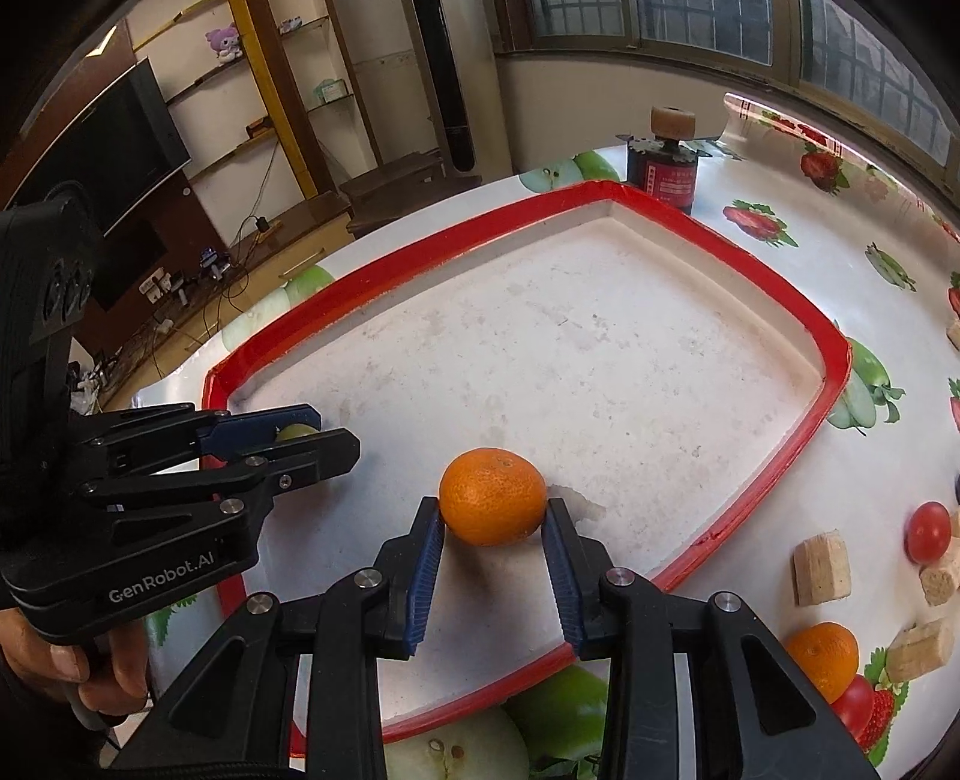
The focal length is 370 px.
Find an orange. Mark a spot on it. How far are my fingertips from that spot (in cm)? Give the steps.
Where the fingertips would meet: at (492, 515), depth ≈ 12.9 cm
Orange: at (494, 497), depth ≈ 10.7 cm
Forward = object depth − fingertip depth = 10.7 − 12.9 = -2.2 cm
Right of the fingertips ≈ 0.0 cm
Down from the fingertips ≈ -1.2 cm
Total distance = √(forward² + right² + down²) = √((-2.2)² + 0.0² + (-1.2)²) = 2.5 cm
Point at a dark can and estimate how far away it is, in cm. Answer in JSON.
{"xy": [663, 174], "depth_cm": 20.8}
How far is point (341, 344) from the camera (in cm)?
20.2
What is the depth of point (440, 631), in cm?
11.5
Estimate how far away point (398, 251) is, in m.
0.195
